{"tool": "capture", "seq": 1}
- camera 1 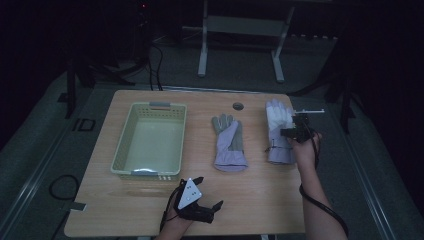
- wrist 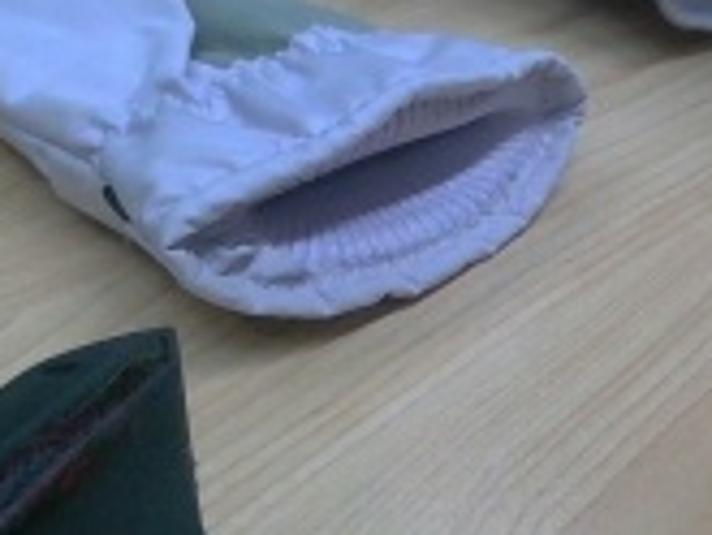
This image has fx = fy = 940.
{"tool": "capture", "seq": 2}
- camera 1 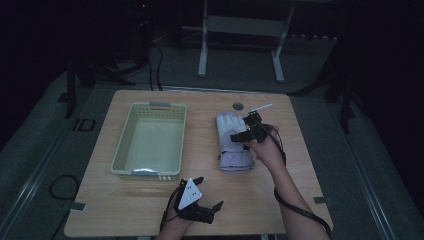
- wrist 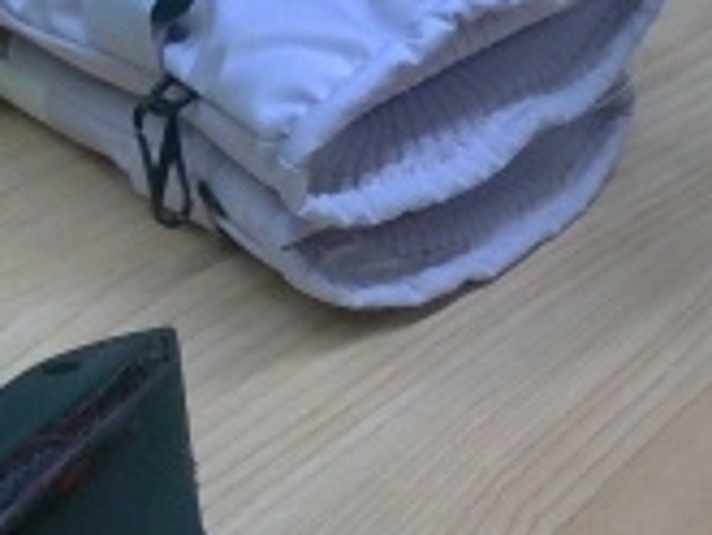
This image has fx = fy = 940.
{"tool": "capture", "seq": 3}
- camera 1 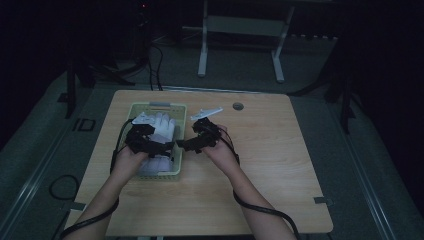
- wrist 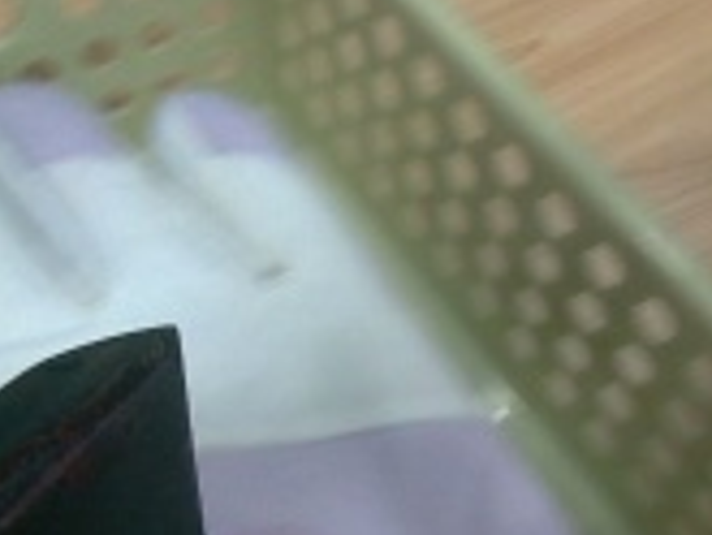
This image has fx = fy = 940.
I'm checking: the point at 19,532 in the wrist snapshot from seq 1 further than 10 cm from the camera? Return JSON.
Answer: {"value": false}
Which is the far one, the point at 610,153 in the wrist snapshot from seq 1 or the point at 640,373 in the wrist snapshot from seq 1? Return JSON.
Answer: {"value": "point at 610,153 in the wrist snapshot from seq 1"}
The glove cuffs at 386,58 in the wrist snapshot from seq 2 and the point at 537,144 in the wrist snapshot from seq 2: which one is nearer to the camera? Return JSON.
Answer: {"value": "glove cuffs at 386,58 in the wrist snapshot from seq 2"}
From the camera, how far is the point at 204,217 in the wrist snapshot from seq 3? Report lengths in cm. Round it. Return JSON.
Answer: {"value_cm": 19}
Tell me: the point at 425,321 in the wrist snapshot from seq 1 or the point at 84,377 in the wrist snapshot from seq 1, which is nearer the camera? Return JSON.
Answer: {"value": "point at 84,377 in the wrist snapshot from seq 1"}
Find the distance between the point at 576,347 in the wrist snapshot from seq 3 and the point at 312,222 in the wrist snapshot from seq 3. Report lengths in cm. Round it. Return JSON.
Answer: {"value_cm": 6}
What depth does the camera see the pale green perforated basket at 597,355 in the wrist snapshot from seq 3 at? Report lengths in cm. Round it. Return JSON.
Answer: {"value_cm": 19}
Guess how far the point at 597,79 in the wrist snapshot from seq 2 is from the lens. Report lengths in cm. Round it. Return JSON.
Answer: {"value_cm": 21}
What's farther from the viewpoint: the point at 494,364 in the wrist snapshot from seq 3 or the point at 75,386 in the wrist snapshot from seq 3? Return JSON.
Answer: {"value": "point at 494,364 in the wrist snapshot from seq 3"}
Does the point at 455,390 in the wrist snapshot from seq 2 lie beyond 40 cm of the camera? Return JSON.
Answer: {"value": false}
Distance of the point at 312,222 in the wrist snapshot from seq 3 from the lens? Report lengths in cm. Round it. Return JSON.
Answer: {"value_cm": 19}
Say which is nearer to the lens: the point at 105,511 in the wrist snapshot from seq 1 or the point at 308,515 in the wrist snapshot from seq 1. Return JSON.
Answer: {"value": "point at 105,511 in the wrist snapshot from seq 1"}
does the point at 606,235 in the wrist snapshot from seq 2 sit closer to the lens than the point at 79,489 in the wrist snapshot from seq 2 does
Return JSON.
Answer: {"value": false}
